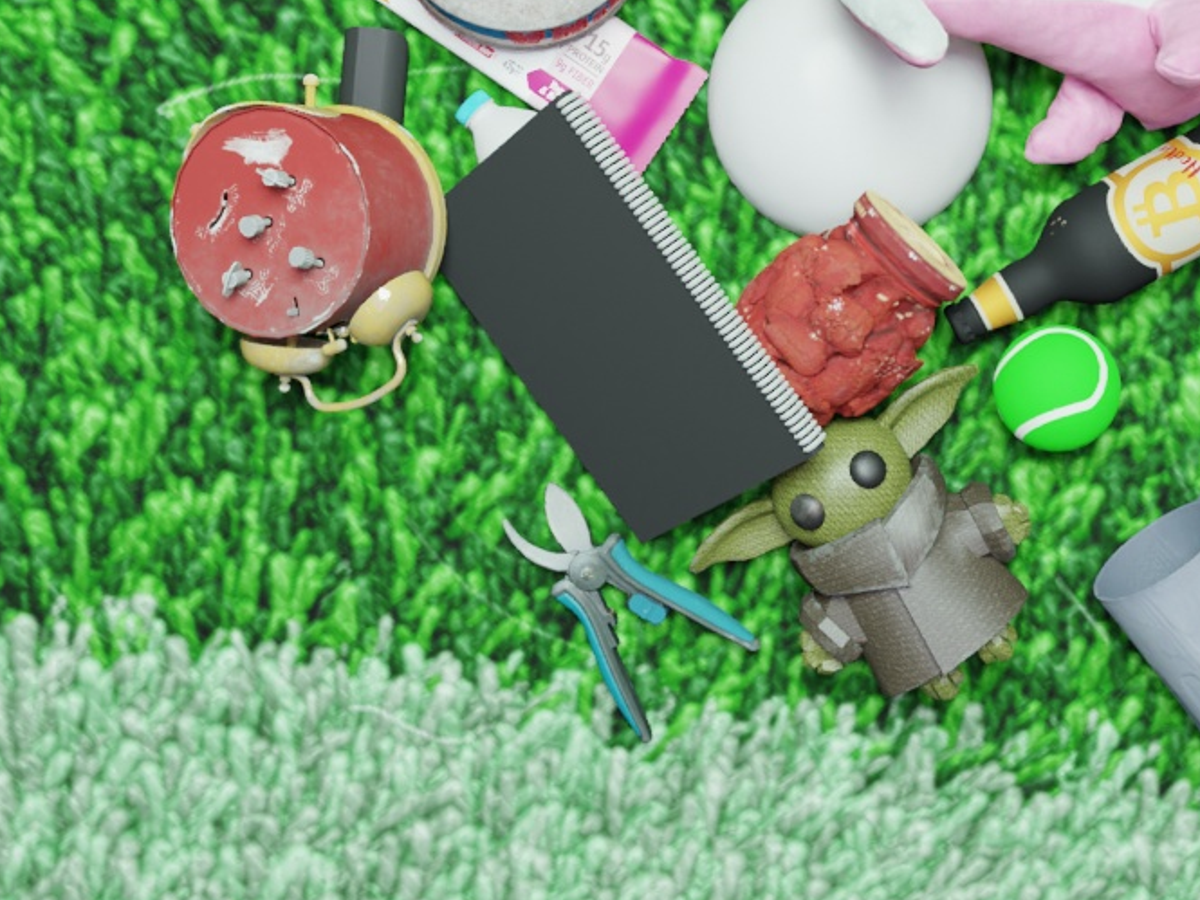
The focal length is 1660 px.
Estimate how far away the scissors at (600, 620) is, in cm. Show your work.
Edges: (503, 521), (757, 648)
Actual size across the view ≈ 15.1 cm
Apparent size = sqrt((757 - 503)^2 + (648 - 521)^2) = 284 px
Depth = focal length * actual size / apparent size = 1660 * 15.1 / 284 = 88.3 cm
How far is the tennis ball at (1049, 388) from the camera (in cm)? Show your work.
Edges: (993, 388), (1121, 388)
Actual size across the view ≈ 6.6 cm
Apparent size = 1121 - 993 = 128 px
Depth = focal length * actual size / apparent size = 1660 * 6.6 / 128 = 85.6 cm
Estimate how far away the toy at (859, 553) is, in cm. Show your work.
Edges: (692, 568), (975, 369)
Actual size across the view ≈ 17.8 cm
Apparent size = sqrt((975 - 692)^2 + (568 - 369)^2) = 346 px
Depth = focal length * actual size / apparent size = 1660 * 17.8 / 346 = 85.4 cm
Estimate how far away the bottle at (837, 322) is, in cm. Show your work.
Edges: (780, 371), (945, 251)
Actual size across the view ≈ 10.2 cm
Apparent size = sqrt((945 - 780)^2 + (371 - 251)^2) = 204 px
Depth = focal length * actual size / apparent size = 1660 * 10.2 / 204 = 83.0 cm
